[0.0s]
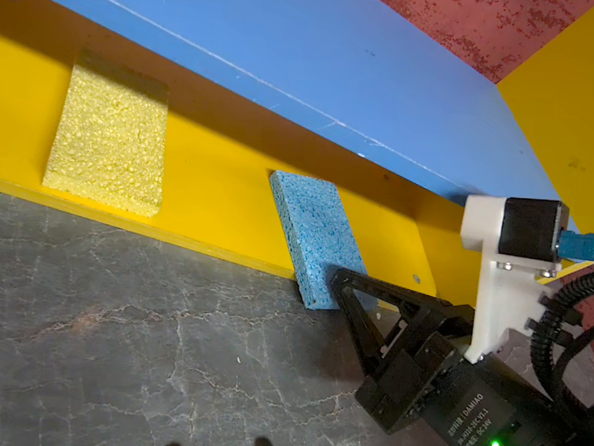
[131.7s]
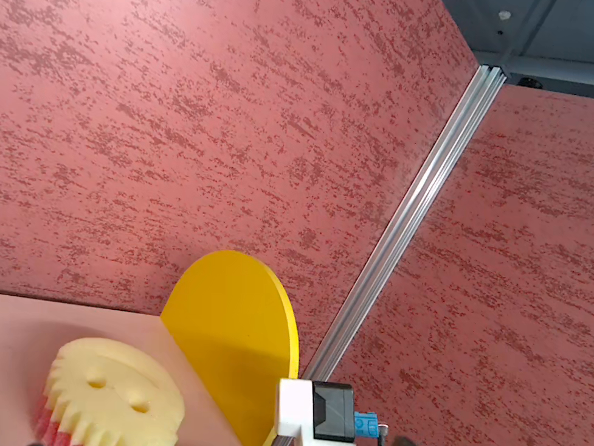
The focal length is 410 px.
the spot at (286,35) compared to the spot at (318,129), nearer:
spot at (286,35)
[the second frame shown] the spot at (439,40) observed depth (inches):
26.4
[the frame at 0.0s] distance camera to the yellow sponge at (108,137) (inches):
10.5
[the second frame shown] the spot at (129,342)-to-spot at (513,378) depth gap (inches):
10.2
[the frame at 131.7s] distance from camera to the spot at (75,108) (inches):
14.4
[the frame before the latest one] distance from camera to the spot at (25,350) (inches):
7.8
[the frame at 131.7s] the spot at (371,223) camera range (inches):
30.0
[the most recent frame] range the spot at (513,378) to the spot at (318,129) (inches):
17.2
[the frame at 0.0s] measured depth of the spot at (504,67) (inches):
23.4
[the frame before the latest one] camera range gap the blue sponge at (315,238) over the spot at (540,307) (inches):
4.2
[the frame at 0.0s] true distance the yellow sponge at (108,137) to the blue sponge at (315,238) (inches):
7.3
